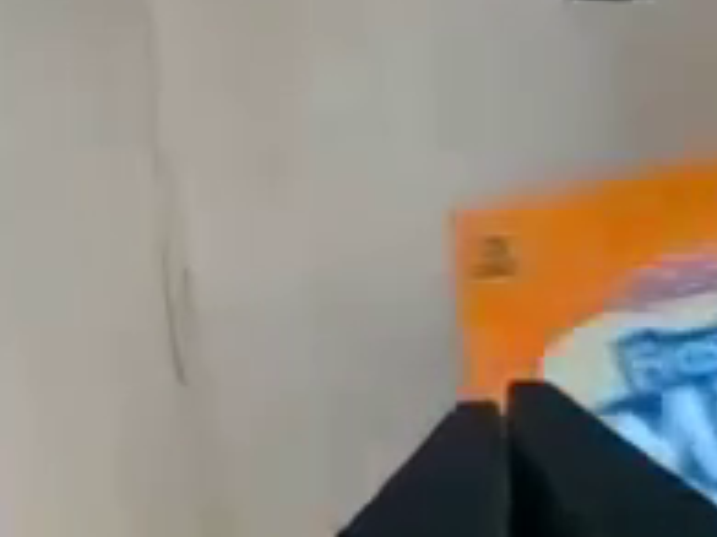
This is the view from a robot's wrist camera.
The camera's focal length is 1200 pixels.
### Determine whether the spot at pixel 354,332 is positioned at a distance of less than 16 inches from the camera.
yes

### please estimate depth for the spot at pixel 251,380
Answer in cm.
roughly 22.4 centimeters

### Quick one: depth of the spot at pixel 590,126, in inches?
roughly 8.8 inches

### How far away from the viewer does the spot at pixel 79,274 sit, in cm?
roughly 24.1 centimeters

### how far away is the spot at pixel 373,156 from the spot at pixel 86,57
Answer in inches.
roughly 2.8 inches

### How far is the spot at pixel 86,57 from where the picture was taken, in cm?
roughly 26.0 centimeters

